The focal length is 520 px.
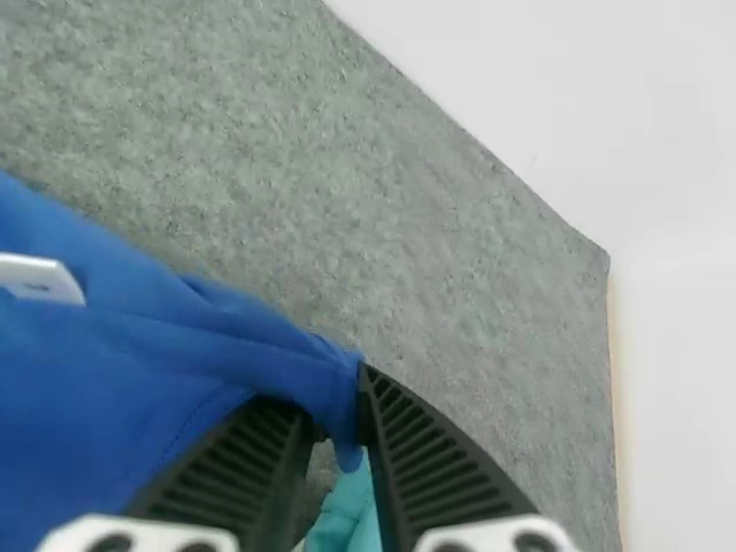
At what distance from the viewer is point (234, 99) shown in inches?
11.09

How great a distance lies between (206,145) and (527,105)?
0.258 meters

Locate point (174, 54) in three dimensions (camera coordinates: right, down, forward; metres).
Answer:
(-0.104, -0.113, 0.265)

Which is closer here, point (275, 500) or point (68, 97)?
point (275, 500)

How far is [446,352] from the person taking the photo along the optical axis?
33.3 cm

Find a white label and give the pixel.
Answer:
(40, 278)

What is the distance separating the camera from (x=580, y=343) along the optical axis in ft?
1.451

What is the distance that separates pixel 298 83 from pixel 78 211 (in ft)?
0.509

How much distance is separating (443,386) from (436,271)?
3.01 inches

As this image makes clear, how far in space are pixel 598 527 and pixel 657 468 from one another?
85mm

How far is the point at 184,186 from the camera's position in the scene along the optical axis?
0.248 metres

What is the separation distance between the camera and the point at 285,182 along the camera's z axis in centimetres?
28.8

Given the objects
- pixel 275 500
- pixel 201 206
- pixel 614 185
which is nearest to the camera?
pixel 275 500

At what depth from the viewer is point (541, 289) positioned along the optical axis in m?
0.426

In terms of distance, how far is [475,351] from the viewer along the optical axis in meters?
0.351

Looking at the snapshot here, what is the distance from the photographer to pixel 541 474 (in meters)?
0.359

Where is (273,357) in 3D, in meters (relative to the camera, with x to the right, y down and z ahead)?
(-0.024, 0.019, 0.120)

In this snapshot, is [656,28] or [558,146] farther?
[558,146]
